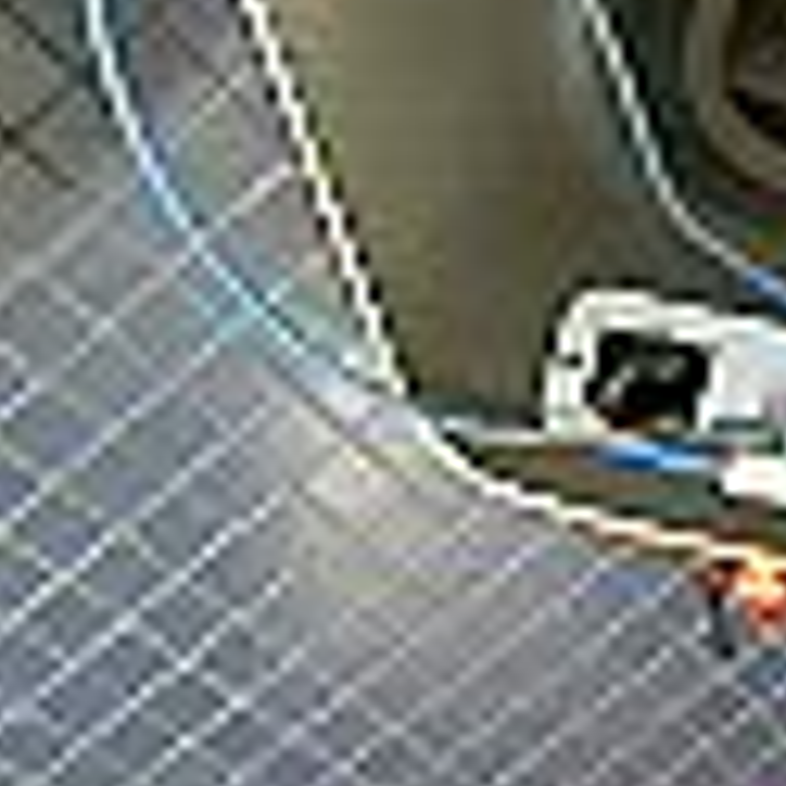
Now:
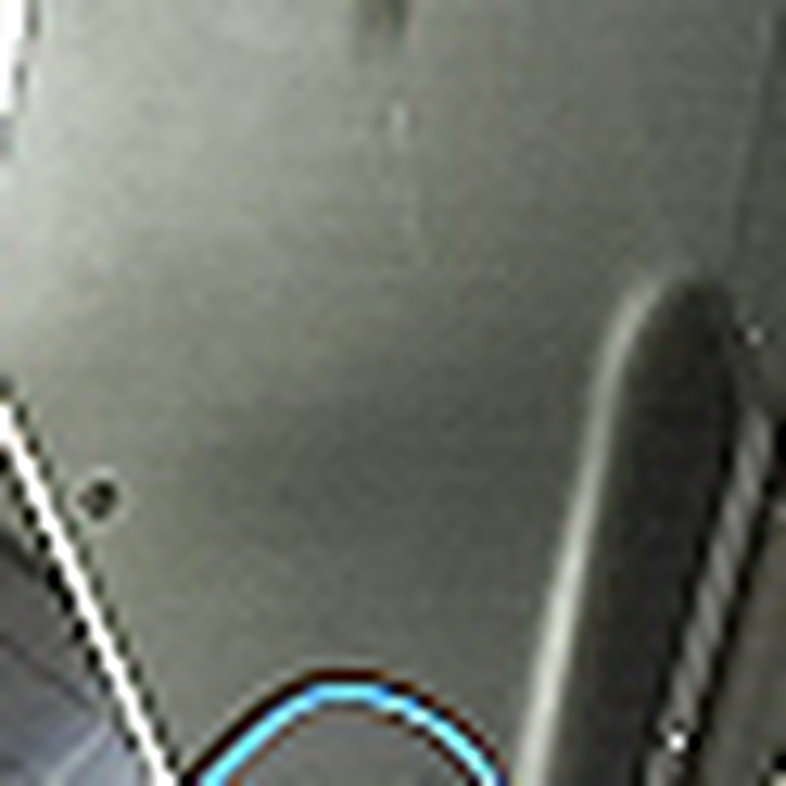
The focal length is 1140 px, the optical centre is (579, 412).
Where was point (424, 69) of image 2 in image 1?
out of view
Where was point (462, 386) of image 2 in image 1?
out of view
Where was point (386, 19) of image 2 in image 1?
out of view
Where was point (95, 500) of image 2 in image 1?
out of view
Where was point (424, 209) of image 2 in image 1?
out of view
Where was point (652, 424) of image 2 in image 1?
out of view
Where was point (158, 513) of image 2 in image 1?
out of view
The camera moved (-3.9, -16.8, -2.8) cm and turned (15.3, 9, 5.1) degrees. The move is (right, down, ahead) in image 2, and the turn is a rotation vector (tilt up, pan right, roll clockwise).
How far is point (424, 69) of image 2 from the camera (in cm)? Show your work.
Match in image 1: out of view, so can't triangulate
Depth ≈ 35.1 cm
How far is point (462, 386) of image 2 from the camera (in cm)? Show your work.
Match in image 1: out of view, so can't triangulate
Depth ≈ 35.9 cm
